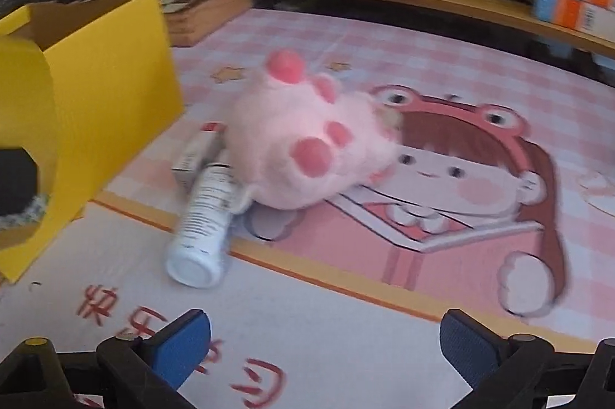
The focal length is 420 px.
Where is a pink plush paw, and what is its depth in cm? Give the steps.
Pixel: (310, 140)
Opposite edges: (298, 140), (327, 171)
Size in the image = sqrt((327 - 298)**2 + (171 - 140)**2) = 42 px
Real size ~ 2.2 cm
Distance = focal length * real size / size in the image = 420 * 2.2 / 42 = 22.0 cm
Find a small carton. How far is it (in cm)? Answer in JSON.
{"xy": [196, 152], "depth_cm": 27.2}
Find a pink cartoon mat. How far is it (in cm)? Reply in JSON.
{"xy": [450, 236], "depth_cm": 24.4}
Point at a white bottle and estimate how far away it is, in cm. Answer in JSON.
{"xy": [203, 224], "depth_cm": 21.8}
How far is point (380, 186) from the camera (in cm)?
27.5
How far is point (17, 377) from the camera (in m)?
0.065
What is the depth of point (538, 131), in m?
0.316
